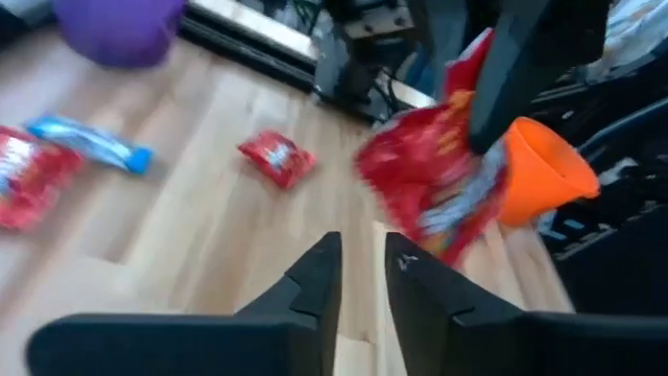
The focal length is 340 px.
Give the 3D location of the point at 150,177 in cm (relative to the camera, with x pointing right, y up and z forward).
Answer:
(-17.1, 1.3, 31.0)

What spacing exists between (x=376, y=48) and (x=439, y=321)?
188 mm

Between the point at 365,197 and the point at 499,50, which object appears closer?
the point at 499,50

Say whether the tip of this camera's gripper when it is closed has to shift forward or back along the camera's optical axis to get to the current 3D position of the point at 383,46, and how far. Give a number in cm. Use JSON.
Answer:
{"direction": "forward", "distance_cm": 10.0}

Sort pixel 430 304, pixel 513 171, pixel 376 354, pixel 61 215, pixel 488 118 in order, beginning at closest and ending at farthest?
1. pixel 430 304
2. pixel 488 118
3. pixel 61 215
4. pixel 376 354
5. pixel 513 171

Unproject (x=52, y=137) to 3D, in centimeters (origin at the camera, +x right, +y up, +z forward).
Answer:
(-23.7, 4.5, 28.0)

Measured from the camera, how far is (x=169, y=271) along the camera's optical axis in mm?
266

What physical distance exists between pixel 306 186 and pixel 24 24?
12.82 inches

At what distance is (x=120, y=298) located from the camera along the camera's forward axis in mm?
239

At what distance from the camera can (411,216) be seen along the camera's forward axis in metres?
0.124

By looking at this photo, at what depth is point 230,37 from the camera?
0.495 meters

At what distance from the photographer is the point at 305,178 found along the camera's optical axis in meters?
0.399

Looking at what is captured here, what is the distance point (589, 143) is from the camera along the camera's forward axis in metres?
0.584

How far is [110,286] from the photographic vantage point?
9.49 inches

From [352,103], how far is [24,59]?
377mm

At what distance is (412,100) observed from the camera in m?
0.636

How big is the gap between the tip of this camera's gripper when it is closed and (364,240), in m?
0.273

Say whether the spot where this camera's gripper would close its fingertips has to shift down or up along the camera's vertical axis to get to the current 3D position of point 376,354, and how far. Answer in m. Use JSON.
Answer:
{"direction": "down", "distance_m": 0.126}

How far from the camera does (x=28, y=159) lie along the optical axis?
0.260m

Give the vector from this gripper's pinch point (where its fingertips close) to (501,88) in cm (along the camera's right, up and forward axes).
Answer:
(4.7, 5.4, 0.6)

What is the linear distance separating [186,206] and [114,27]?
20.0 centimetres

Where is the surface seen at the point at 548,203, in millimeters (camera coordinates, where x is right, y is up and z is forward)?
(306, -18, 484)

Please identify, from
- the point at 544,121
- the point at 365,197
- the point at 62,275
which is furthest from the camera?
the point at 544,121

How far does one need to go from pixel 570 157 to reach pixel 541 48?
488 millimetres

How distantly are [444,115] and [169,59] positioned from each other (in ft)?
1.372

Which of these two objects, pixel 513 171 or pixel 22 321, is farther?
pixel 513 171

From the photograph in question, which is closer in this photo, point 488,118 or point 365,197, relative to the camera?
point 488,118
